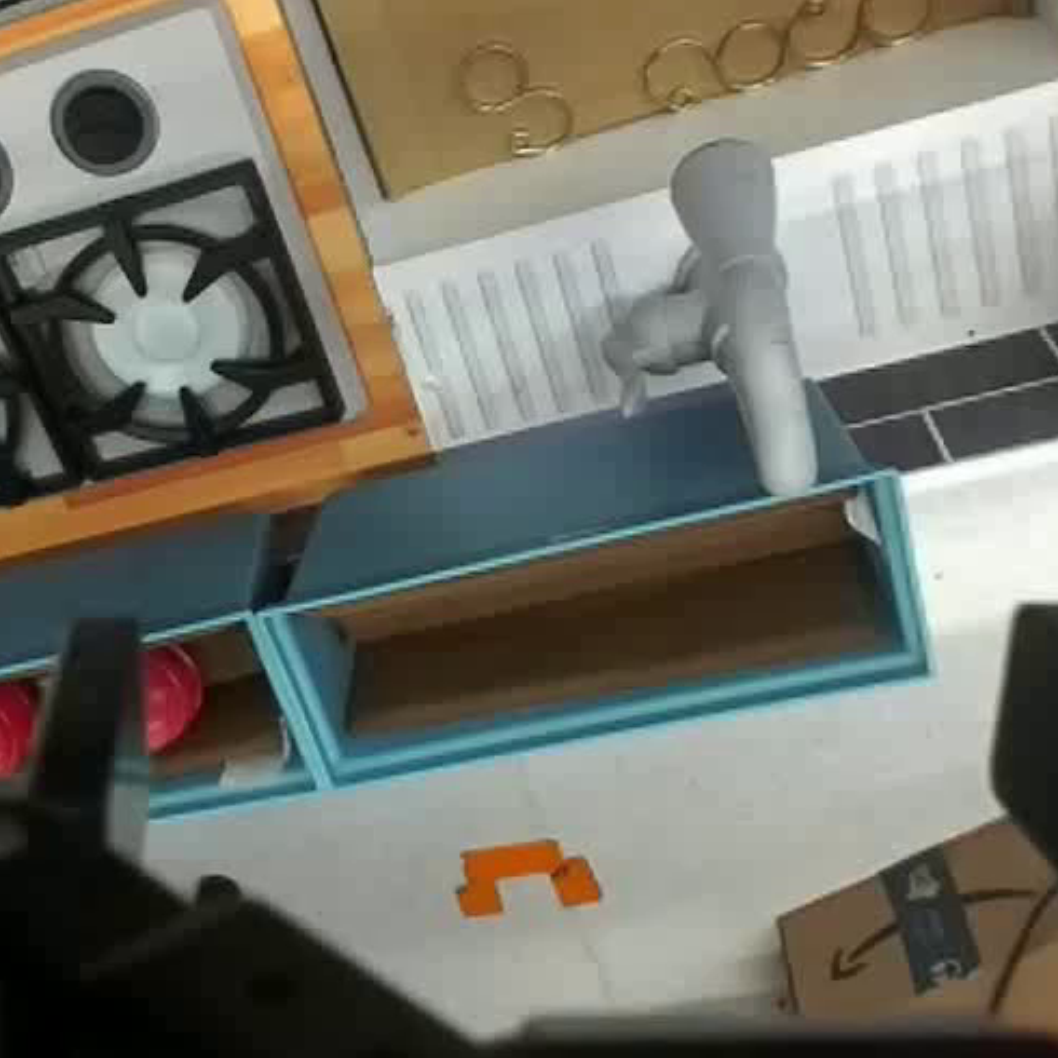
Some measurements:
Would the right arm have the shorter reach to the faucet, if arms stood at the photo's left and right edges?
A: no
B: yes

B

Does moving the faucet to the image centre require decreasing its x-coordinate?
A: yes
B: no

A

